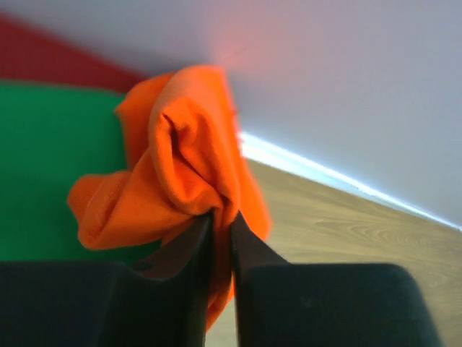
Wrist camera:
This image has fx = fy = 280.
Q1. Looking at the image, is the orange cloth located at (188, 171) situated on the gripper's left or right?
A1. Left

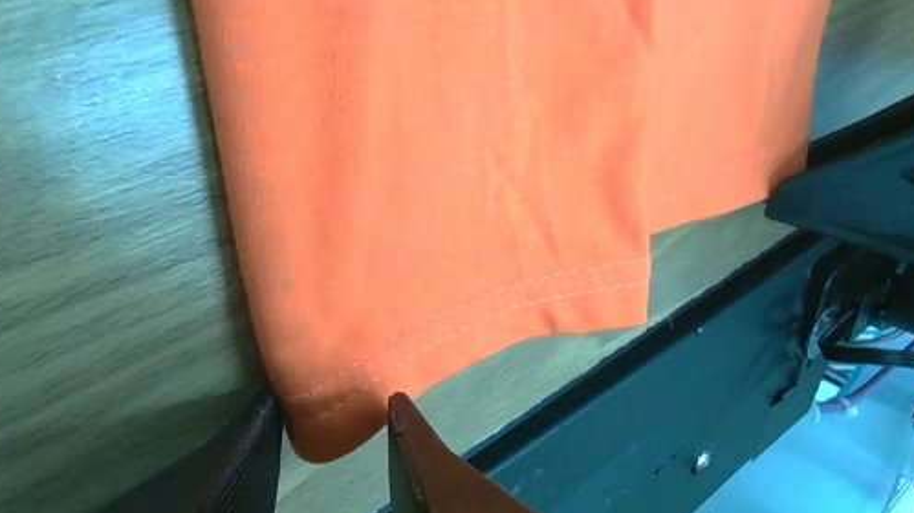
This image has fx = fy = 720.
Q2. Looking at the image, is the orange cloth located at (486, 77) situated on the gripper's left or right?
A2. Right

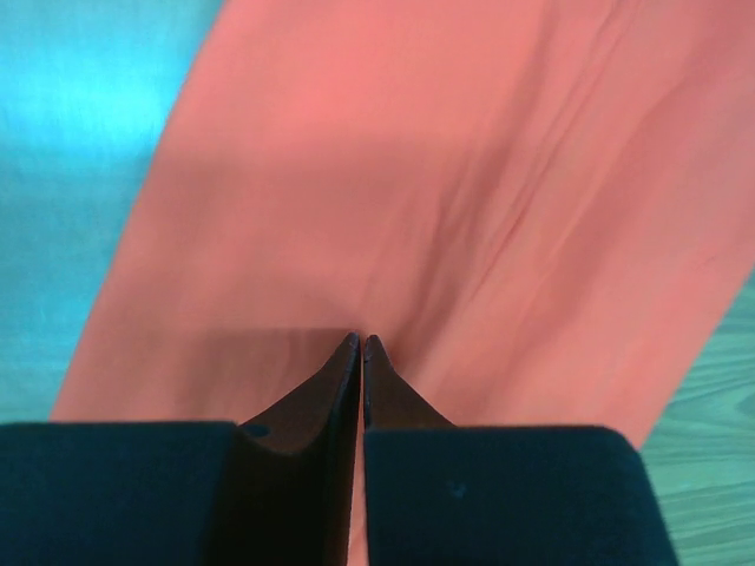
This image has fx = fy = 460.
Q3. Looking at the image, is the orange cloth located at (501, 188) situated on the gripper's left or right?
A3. Right

